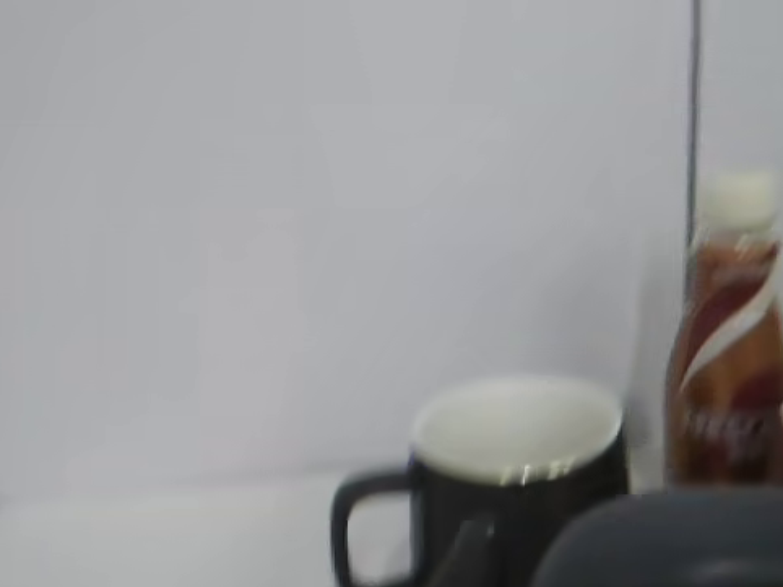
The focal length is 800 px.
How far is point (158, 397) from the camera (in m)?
0.440
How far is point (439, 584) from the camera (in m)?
0.096
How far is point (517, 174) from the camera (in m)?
0.413
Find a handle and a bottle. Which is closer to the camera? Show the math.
Handle: at (393, 480), depth ≈ 29.7 cm
Bottle: at (730, 374), depth ≈ 34.8 cm
Comparison: 29.7 < 34.8
Closer: handle
